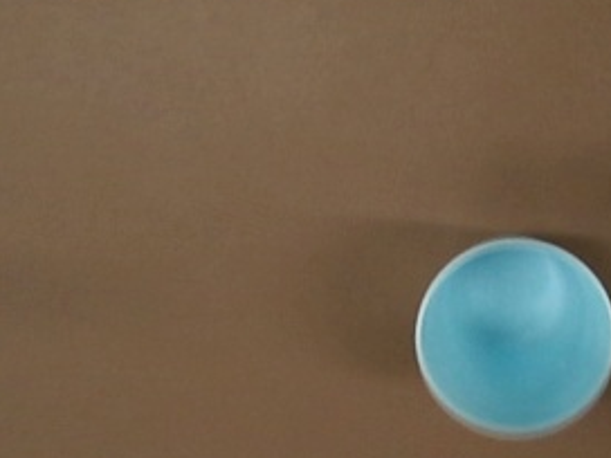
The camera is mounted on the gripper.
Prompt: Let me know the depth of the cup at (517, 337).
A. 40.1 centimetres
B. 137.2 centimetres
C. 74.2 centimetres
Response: A. 40.1 centimetres

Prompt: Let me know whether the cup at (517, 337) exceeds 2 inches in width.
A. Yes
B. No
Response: A. Yes

